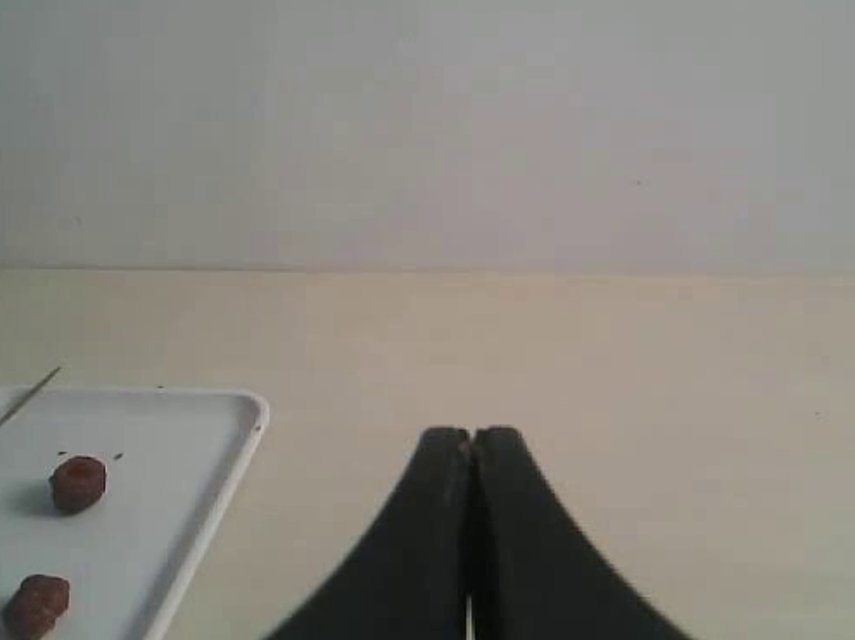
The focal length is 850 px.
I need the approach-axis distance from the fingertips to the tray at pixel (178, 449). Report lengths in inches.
Something like 12.3 in.
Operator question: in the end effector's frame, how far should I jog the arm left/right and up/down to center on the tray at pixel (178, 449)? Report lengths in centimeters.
You'd move 15.9 cm to the left and 19.9 cm down.
